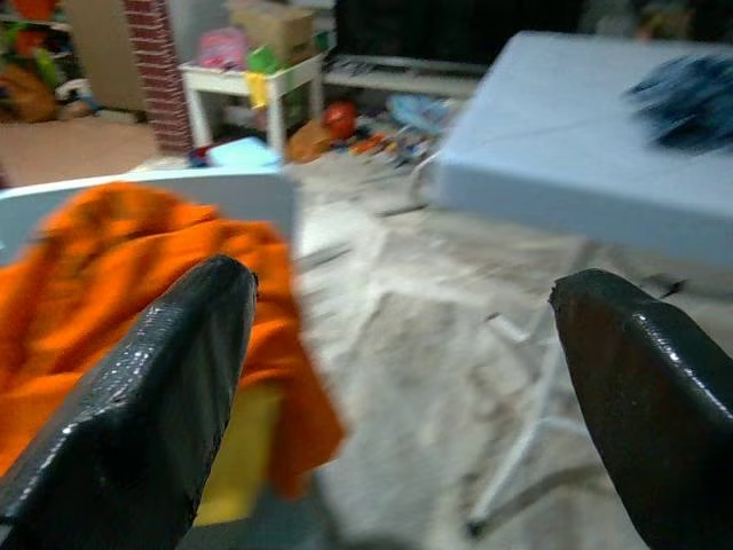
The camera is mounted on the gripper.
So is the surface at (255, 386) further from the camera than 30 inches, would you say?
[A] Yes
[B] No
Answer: [B] No
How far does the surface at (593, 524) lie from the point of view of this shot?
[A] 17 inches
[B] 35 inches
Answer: [B] 35 inches
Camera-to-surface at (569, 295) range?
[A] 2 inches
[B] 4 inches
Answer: [B] 4 inches
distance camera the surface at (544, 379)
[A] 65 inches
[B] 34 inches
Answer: [B] 34 inches
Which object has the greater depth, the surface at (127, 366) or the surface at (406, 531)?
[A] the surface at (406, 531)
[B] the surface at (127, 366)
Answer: [A] the surface at (406, 531)
